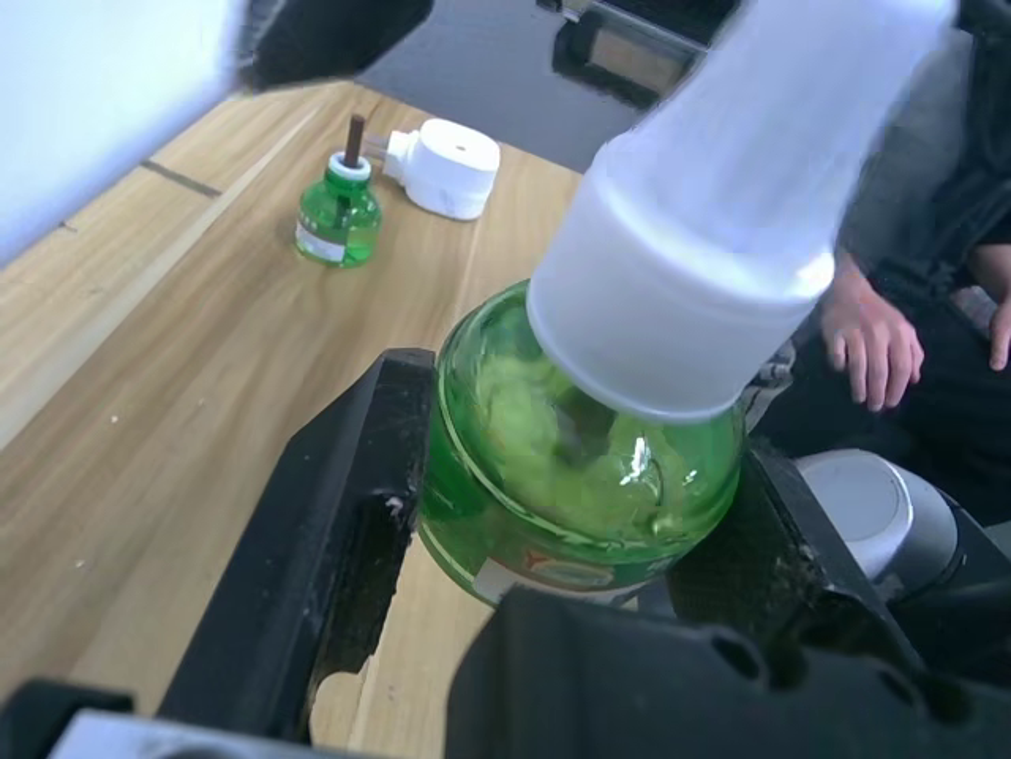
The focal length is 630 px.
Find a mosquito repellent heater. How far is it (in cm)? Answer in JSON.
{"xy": [447, 166], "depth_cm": 39.8}
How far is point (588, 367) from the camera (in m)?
0.061
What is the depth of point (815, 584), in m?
0.063
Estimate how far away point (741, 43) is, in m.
0.050
